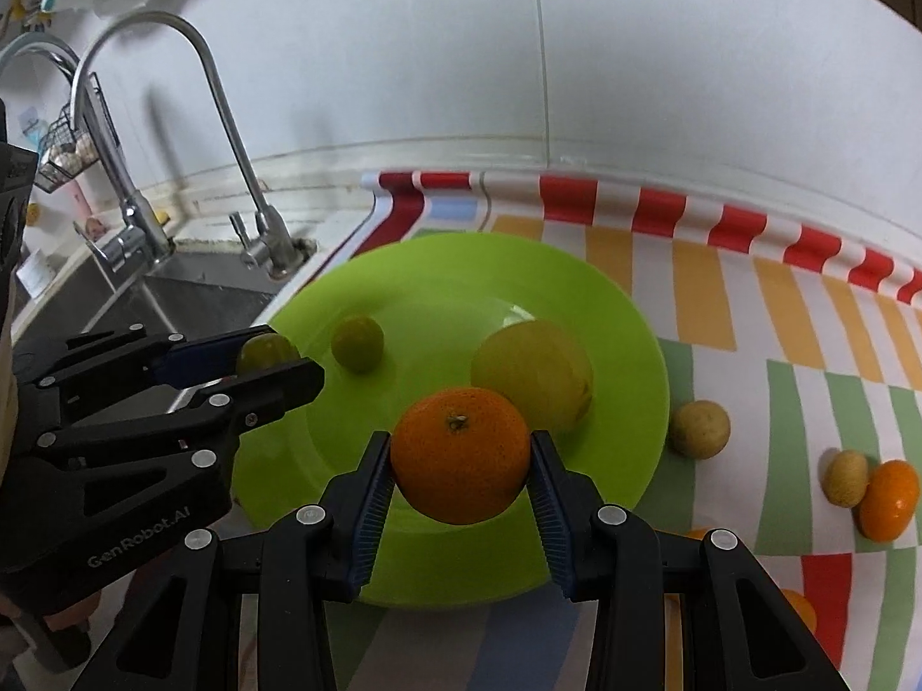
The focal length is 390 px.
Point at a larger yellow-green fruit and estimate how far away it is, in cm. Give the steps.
Pixel: (534, 372)
Endpoints: (491, 334), (588, 411)
Size in the image = sqrt((588 - 491)**2 + (411 - 334)**2) = 124 px
Real size ~ 4.9 cm
Depth = focal length * real size / size in the image = 390 * 4.9 / 124 = 15.4 cm
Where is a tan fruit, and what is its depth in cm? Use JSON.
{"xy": [701, 429], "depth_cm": 13.9}
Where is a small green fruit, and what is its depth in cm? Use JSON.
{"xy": [267, 351], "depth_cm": 14.3}
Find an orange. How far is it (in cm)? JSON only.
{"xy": [459, 455], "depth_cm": 9.7}
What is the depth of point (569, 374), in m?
0.142
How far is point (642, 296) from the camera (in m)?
0.226
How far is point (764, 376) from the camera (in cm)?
17.1
